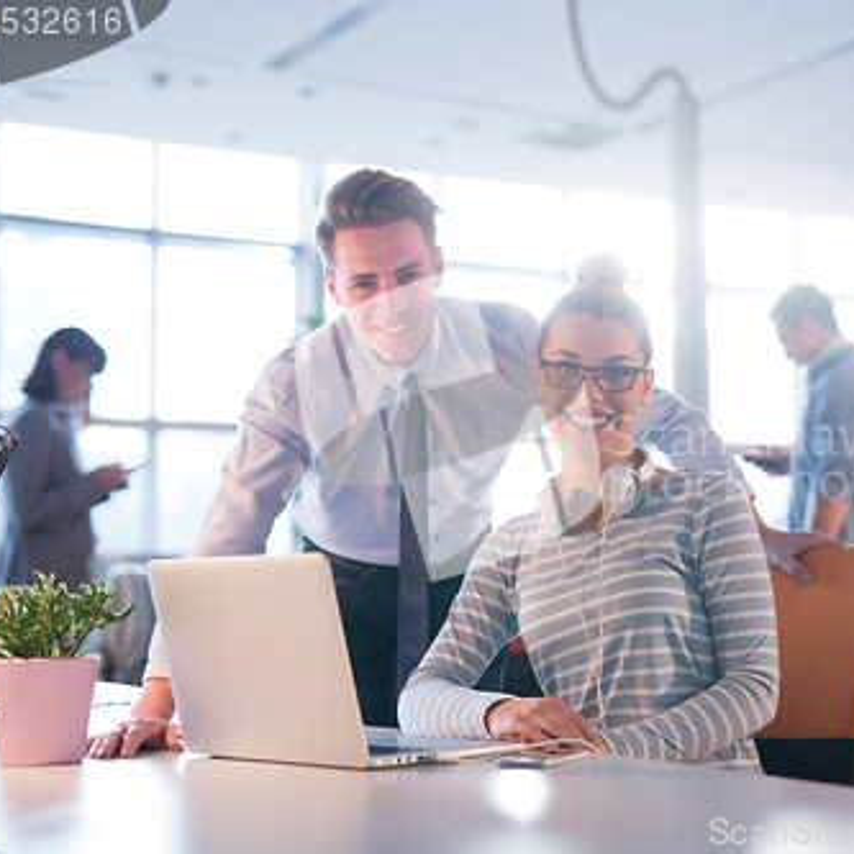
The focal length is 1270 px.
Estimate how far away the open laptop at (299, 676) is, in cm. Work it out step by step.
Edges: (149, 563), (519, 748)
Physical span ≈ 38.0 cm
Span in the image = √((519 - 149)² + (748 - 563)²) = 414 px
Distance = focal length · physical span / span in the image = 1270 · 38.0 / 414 = 116.6 cm
